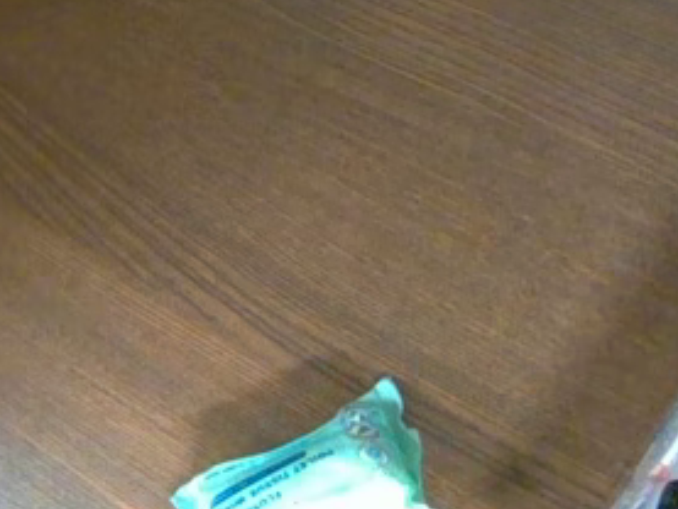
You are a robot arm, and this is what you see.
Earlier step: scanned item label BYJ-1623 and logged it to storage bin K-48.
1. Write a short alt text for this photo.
Pale green packet on brown wood-grain surface
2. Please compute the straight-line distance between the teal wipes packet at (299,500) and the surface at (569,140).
Around 22.7 cm.
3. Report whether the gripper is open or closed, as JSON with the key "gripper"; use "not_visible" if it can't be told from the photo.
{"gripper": "not_visible"}
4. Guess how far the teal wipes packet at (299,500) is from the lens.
The camera is 33.7 cm from the teal wipes packet at (299,500).
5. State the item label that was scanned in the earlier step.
The scanned item label was BYJ-1623.
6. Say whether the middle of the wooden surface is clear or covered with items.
The middle of the wooden surface is clear.
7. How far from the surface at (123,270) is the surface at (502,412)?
approx 20.8 cm
